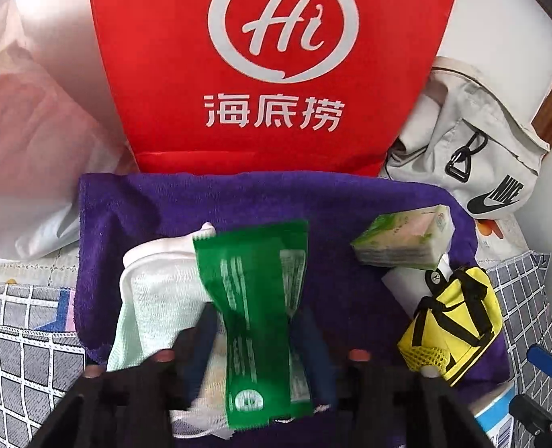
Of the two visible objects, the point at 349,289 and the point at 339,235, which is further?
the point at 339,235

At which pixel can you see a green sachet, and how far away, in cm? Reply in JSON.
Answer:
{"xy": [260, 312], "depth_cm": 10.8}

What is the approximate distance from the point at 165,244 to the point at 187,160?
90 mm

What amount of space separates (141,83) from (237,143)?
85 millimetres

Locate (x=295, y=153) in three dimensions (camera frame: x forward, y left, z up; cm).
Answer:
(19.2, -1.6, 5.6)

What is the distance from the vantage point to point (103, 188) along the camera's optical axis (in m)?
0.148

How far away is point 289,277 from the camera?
4.48 inches

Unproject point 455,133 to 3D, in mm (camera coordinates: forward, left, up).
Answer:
(196, -189, 100)

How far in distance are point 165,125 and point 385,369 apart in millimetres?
190

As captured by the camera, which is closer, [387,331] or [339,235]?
[387,331]

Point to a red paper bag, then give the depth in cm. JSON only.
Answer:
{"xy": [273, 68], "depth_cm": 13.0}

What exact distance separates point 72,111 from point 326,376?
8.94 inches

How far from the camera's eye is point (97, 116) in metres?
0.157

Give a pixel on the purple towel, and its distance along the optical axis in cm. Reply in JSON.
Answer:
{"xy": [345, 204], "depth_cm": 22.1}

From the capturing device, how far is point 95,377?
0.053 m

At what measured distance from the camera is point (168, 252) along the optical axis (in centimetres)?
11.8

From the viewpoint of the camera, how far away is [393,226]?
18.2cm

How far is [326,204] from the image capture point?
0.217 metres

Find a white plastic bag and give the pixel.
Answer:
(11, 127)

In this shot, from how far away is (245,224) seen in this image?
0.202 meters

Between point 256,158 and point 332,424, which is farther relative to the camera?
point 256,158
